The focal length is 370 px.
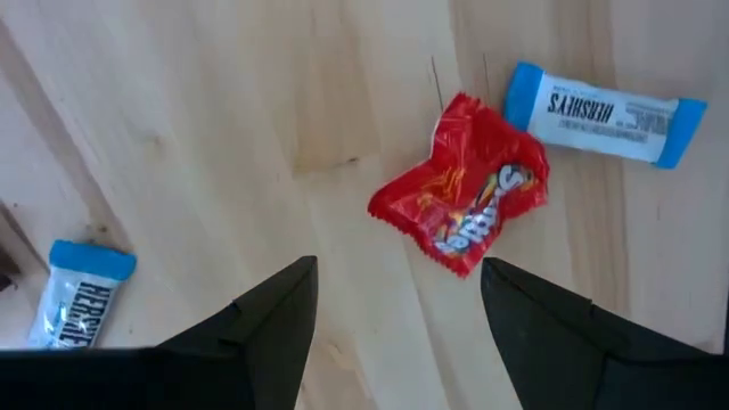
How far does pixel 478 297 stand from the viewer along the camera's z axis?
21.3 centimetres

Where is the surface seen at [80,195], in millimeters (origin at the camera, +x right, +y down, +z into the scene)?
(-135, -6, 172)

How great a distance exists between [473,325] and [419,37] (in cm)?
16.1

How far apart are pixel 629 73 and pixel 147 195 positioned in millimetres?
240

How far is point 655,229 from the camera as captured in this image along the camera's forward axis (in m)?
0.209

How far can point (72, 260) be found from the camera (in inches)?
6.75

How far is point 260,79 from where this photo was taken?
16.3 centimetres

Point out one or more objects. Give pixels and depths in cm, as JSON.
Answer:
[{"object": "red candy", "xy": [463, 205], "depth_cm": 16.6}]

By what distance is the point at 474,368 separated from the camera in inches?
9.07

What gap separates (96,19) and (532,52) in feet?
0.618

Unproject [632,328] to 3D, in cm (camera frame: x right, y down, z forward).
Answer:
(4.7, 2.2, 6.5)

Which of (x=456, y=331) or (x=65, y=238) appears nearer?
(x=65, y=238)

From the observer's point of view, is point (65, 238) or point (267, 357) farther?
point (65, 238)

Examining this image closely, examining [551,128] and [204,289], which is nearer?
[551,128]

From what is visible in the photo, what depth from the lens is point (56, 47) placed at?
151 mm

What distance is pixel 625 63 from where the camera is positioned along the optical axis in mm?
175

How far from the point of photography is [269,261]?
192 mm

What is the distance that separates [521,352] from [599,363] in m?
0.025
